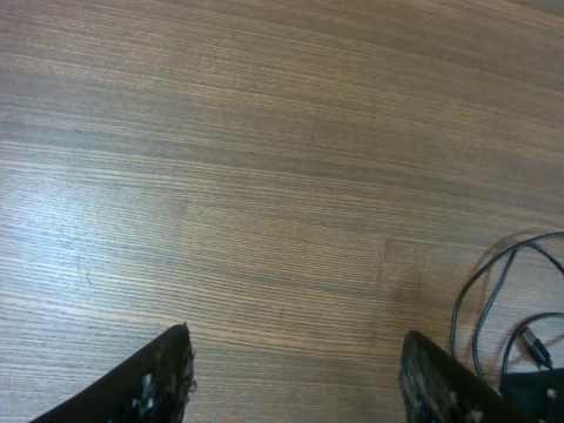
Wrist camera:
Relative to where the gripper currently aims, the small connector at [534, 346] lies 201 mm right and 175 mm down.
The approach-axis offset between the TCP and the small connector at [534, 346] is 172 mm.
